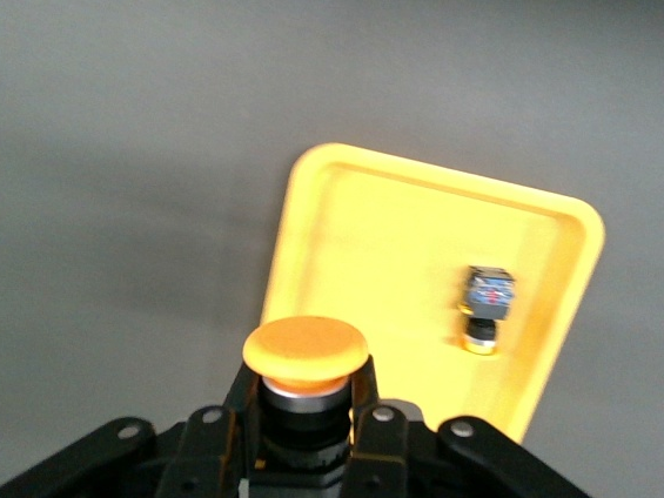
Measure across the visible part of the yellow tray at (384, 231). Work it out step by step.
Physical span ~ 26.7 cm
Opposite edges: (273, 259), (567, 328)
Apparent span = sqrt((567 - 273)**2 + (328 - 259)**2) = 302 px
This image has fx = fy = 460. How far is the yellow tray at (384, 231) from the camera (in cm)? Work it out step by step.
Distance = focal length * physical span / apparent span = 460 * 26.7 / 302 = 40.7 cm
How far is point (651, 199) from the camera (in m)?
0.396
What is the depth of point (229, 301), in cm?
43.7
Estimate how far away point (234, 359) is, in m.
0.455
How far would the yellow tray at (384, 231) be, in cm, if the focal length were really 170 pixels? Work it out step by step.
Distance = focal length * physical span / apparent span = 170 * 26.7 / 302 = 15.0 cm
